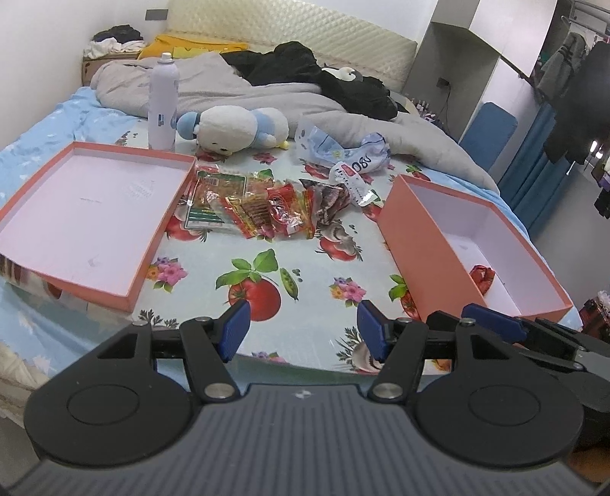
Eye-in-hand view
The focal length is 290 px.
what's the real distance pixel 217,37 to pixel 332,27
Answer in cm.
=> Best guess: 79.5 cm.
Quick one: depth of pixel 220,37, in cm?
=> Roughly 150.4 cm from the viewpoint.
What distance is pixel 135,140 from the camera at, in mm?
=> I'd estimate 570 mm.
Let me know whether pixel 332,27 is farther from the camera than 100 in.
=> No.
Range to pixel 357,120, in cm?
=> Approximately 83.9 cm.
